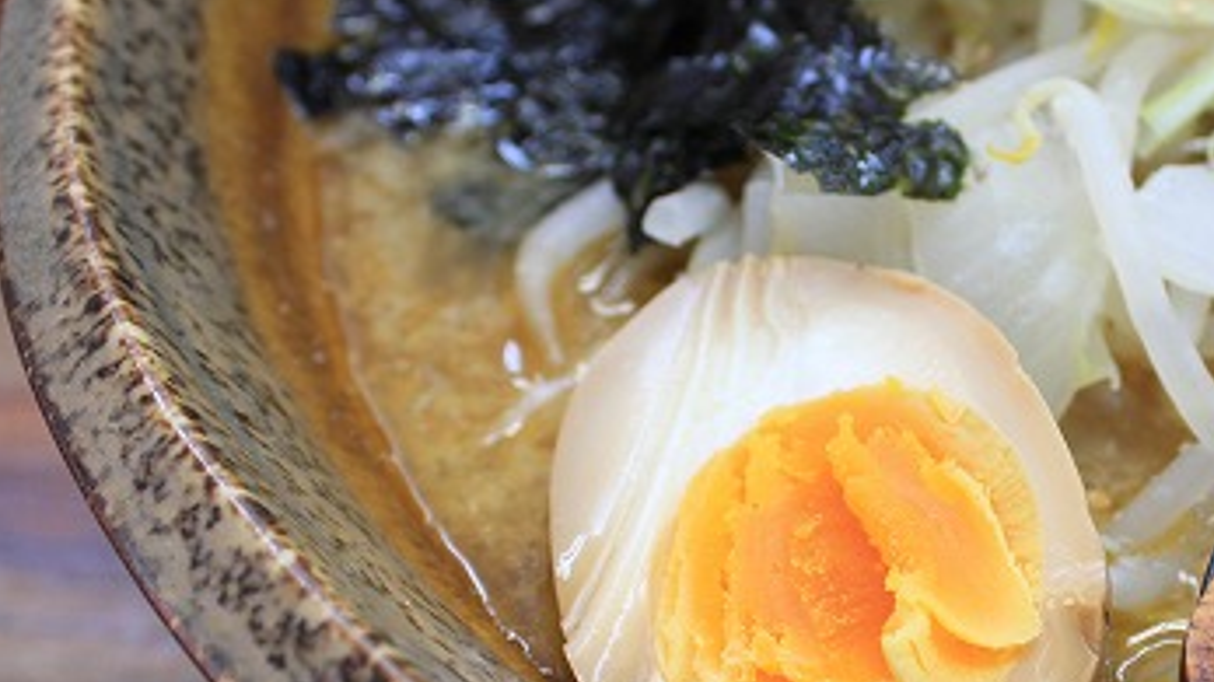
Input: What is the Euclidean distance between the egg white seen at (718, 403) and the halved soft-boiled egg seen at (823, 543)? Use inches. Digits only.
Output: 0.8
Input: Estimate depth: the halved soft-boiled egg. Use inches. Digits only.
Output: 9.8
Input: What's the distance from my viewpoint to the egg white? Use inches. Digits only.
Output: 10.3
